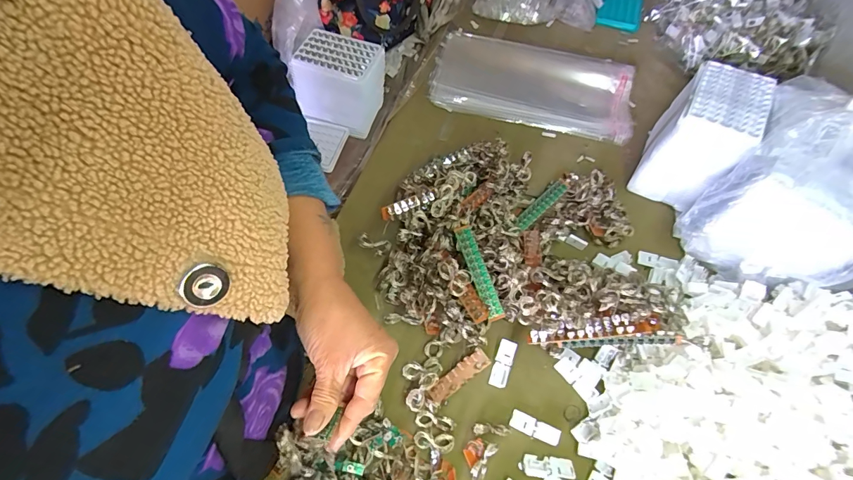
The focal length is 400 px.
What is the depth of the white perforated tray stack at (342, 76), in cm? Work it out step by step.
Opposite edges: (351, 37), (352, 136)
True size ≈ 16.7 cm
Size in the image = sqrt((352 - 351)^2 + (136 - 37)^2) = 99 px
Distance = focal length * true size / size in the image = 400 * 16.7 / 99 = 67.5 cm
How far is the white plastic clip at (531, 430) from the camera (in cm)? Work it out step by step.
Opposite edges: (510, 417), (559, 440)
True size ≈ 6.2 cm
Size in the image = sqrt((559 - 510)^2 + (440 - 417)^2) = 54 px
Distance = focal length * true size / size in the image = 400 * 6.2 / 54 = 45.9 cm
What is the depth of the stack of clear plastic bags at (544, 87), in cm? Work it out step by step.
Opposite edges: (430, 74), (631, 113)
True size ≈ 35.7 cm
Size in the image = sqrt((631 - 430)^2 + (113 - 74)^2) = 205 px
Distance = focal length * true size / size in the image = 400 * 35.7 / 205 = 69.7 cm
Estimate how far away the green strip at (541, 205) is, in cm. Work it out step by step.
Opposite edges: (516, 227), (564, 181)
True size ≈ 9.8 cm
Size in the image = sqrt((564 - 516)^2 + (227 - 181)^2) = 66 px
Distance = focal length * true size / size in the image = 400 * 9.8 / 66 = 59.4 cm
